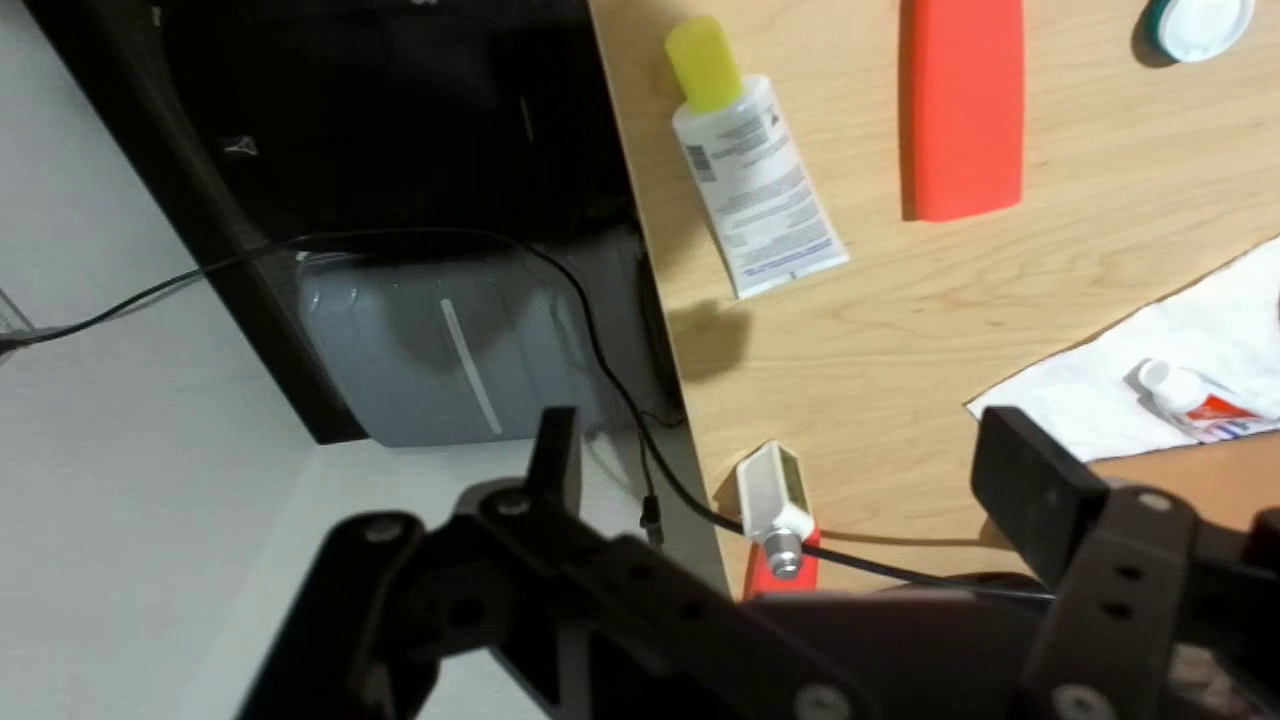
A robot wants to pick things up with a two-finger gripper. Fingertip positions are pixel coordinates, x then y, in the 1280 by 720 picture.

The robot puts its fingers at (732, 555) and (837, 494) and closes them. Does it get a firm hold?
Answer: Yes

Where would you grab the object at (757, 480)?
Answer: [[719, 540], [840, 504]]

